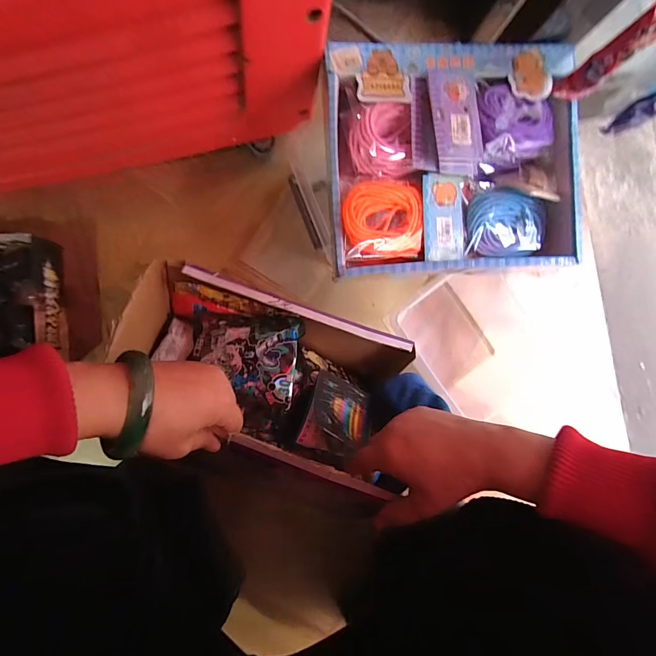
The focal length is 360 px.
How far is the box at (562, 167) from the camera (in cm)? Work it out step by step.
Opposite edges: (327, 159), (579, 159)
True span ≈ 26.8 cm
Apparent span = 579 − 327 = 252 px
Depth = focal length × true span / apparent span = 360 × 26.8 / 252 = 38.3 cm
